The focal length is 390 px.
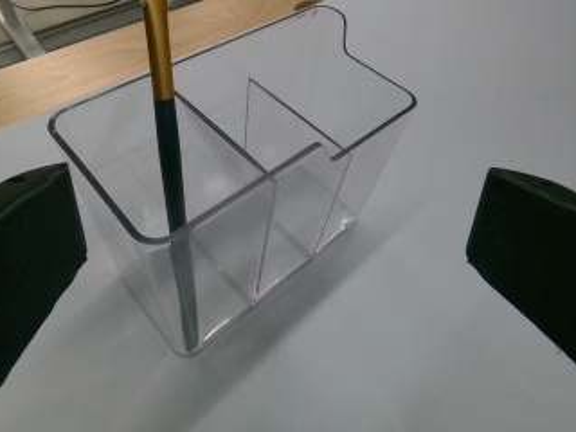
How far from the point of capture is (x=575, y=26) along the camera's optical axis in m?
0.423

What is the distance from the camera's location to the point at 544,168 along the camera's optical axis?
28.3 cm

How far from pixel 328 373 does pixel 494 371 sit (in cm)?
8.0

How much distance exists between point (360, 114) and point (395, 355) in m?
0.116

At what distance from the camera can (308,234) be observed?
0.579 ft

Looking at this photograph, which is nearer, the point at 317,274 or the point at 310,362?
the point at 310,362

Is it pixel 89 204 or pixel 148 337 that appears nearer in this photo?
pixel 89 204

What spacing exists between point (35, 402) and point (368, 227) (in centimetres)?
18.6

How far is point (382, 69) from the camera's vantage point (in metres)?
0.333

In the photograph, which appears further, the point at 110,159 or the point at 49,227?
the point at 110,159

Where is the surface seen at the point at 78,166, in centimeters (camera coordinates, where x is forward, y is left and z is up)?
(10.5, 5.9, 1.4)

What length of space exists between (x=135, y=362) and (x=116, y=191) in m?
0.078

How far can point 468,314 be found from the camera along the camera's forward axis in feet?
0.685

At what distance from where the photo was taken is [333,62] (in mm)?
185

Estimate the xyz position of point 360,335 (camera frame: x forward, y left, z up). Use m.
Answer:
(0.193, -0.035, -0.058)

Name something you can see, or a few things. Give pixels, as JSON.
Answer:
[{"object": "clear organizer", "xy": [341, 126]}]

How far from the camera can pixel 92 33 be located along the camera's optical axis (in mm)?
1391

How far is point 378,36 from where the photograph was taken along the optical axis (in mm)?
364
